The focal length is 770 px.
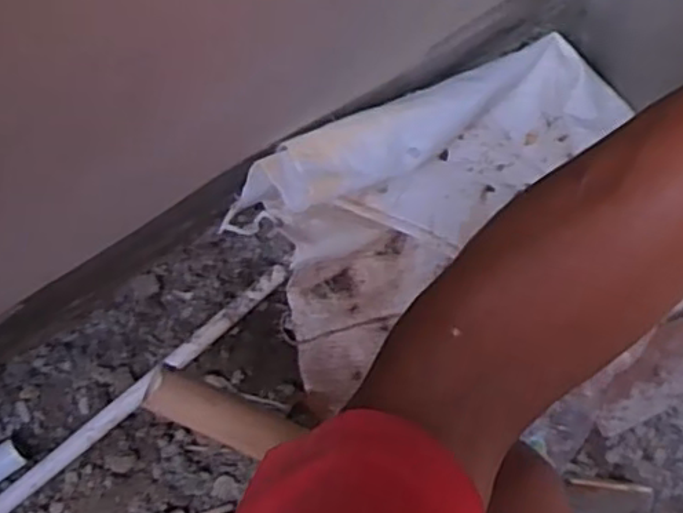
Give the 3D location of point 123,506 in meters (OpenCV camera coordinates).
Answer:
(-0.183, 0.210, 0.640)

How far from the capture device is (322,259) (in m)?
0.665

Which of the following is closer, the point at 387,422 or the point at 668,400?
the point at 387,422

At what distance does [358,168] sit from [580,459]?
34.8 cm

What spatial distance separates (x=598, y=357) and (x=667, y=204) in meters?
0.072

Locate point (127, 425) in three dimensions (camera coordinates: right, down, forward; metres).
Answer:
(-0.185, 0.146, 0.663)

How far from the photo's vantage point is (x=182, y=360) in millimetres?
653

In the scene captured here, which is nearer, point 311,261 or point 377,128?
point 377,128

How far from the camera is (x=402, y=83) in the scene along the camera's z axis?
58.3 centimetres

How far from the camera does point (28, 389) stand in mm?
643

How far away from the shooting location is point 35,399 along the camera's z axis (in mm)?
645

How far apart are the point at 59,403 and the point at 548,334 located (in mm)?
482

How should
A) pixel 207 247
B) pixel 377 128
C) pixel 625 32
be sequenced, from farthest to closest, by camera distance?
pixel 207 247, pixel 625 32, pixel 377 128

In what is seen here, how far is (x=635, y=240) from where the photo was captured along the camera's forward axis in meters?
0.282

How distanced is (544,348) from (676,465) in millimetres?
504

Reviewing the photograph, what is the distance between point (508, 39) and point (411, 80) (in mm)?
147

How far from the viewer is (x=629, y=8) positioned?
606mm

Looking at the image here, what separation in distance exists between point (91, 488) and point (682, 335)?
55.5 cm

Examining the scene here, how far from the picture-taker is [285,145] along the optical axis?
532 millimetres

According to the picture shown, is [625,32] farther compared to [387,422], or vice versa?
[625,32]

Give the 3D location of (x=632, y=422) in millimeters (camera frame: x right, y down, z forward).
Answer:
(265, 151, 698)

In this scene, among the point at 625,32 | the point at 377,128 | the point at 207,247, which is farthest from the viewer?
the point at 207,247

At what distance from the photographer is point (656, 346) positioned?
2.333ft
